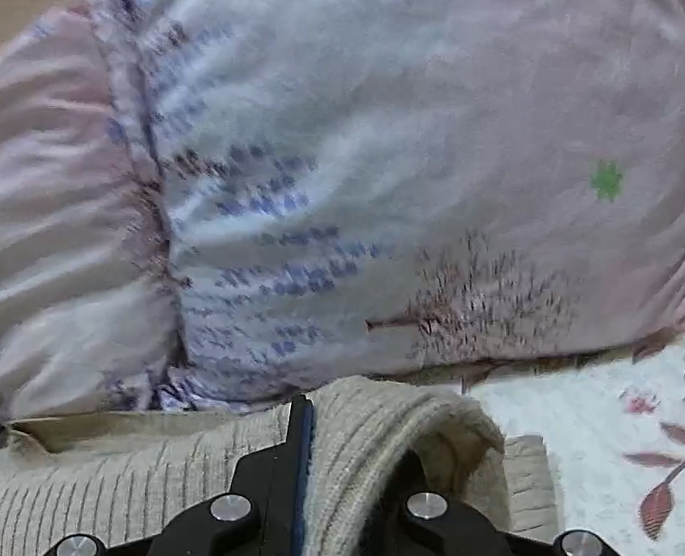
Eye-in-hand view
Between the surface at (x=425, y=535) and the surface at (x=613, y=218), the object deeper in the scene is the surface at (x=613, y=218).
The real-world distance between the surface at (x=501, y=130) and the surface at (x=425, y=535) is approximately 0.250 m.
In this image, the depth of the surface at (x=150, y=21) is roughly 0.315 m.
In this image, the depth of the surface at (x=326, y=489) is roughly 0.082 m.
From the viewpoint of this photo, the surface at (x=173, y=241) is 0.344 m away.
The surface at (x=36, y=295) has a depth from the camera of 0.324 m.
